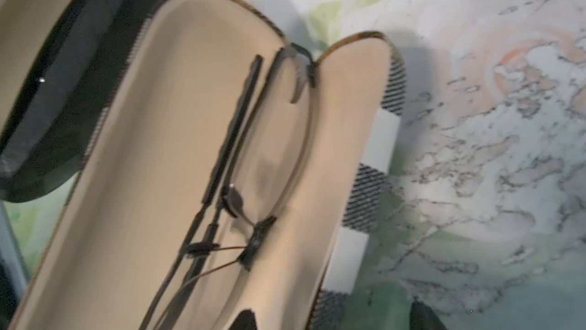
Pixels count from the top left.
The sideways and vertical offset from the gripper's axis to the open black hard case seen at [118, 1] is 93 mm to the left and 78 mm up.
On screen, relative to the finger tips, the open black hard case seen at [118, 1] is higher.
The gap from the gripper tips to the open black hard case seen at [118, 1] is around 146 mm.
